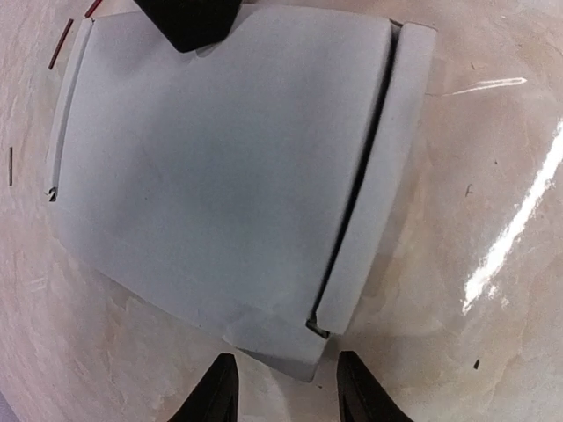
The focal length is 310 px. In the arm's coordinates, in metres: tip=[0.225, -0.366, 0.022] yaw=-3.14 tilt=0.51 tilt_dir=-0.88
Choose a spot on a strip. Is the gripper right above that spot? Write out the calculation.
Strip: at (71, 21)
Where the gripper would land: (286, 365)
Error right in the image ≈ -0.139 m
Error up in the image ≈ 0.169 m
Image right, in the arm's axes = (cos(yaw), sin(yaw)) = (cos(-3.14), sin(-3.14)) = (-1.000, -0.002)
Image up, in the arm's axes = (-sin(yaw), cos(yaw)) = (0.002, -1.000)
Move = error right × image right + error up × image up = -0.139 × (-1.000, -0.002) + 0.169 × (0.002, -1.000) = (0.139, -0.169) m
Goal = tip + move = (0.225, -0.366) + (0.139, -0.169) = (0.364, -0.535) m
Length of the move = √(0.139² + (-0.169)²) = 0.219 m
Lined up (within 0.02 m)? 0.219 ≥ 0.02, so no
